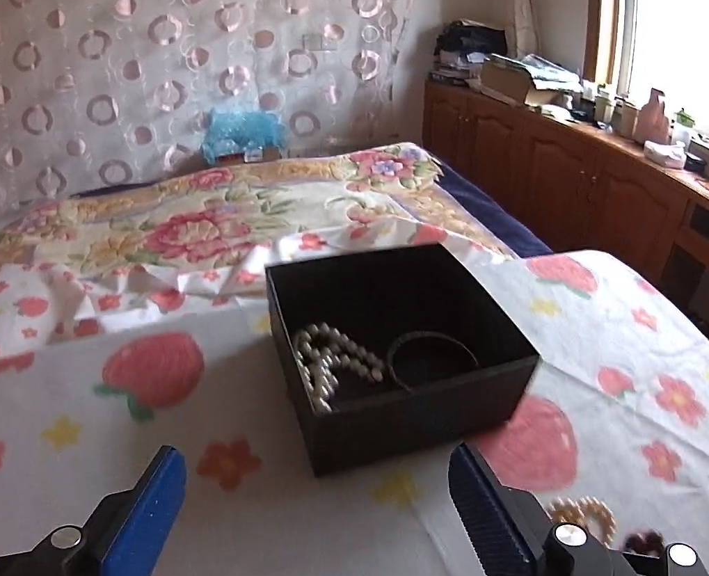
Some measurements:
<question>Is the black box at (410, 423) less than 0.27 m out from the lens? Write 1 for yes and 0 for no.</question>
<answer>1</answer>
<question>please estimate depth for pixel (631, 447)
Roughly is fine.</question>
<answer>0.23 m</answer>
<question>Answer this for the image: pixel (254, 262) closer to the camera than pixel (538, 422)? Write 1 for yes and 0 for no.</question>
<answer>0</answer>
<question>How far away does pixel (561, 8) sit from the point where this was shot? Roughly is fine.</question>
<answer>1.56 m</answer>
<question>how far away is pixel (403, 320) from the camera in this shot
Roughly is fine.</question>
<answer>0.31 m</answer>
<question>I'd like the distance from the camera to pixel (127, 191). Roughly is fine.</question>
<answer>1.22 m</answer>
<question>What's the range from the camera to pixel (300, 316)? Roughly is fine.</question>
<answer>0.29 m</answer>
